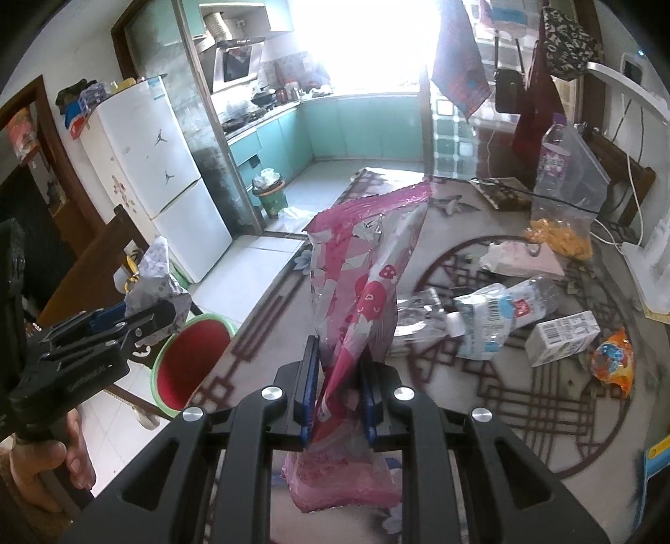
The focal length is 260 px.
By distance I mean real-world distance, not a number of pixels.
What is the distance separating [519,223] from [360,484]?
1.824 feet

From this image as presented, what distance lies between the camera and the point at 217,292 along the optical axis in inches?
62.12

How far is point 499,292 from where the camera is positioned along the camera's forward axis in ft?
0.89

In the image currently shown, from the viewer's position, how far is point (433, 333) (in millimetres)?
320

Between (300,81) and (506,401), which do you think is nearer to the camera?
(506,401)

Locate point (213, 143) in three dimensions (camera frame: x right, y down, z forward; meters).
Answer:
(-0.817, -0.923, 1.398)

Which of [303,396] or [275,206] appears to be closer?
[303,396]

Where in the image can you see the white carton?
(561, 335)

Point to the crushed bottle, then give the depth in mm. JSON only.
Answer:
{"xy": [498, 318], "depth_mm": 257}

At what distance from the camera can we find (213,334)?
1.758 ft

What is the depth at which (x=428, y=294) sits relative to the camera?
340 mm

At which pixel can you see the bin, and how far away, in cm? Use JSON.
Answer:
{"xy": [189, 364], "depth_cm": 54.7}

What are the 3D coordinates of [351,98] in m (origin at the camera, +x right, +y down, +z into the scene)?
(0.149, -1.795, 2.044)

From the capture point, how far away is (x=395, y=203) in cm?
12.6

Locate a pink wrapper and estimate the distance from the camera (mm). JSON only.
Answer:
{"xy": [360, 301], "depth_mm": 101}

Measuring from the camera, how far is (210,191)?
1745 millimetres

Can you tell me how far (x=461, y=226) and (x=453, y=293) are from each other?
0.17 metres

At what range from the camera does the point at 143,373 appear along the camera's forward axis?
1.23m

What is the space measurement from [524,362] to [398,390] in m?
0.30

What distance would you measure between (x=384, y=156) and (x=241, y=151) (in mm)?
1467
